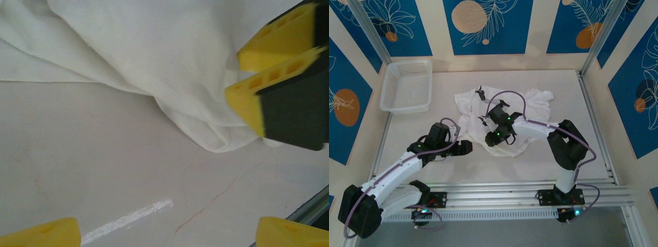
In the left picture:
left or right for the t-shirt @ (x=152, y=47)
Return JSON.
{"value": "left"}

In the wrist image, what vertical offset does the t-shirt @ (x=152, y=47) have from the end effector's pointing axis, in cm? Return JSON. Use signs: + is up.
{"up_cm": 6.2}

please estimate depth for the t-shirt @ (x=152, y=47)
I need it in cm. Return JSON.
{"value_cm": 15.3}

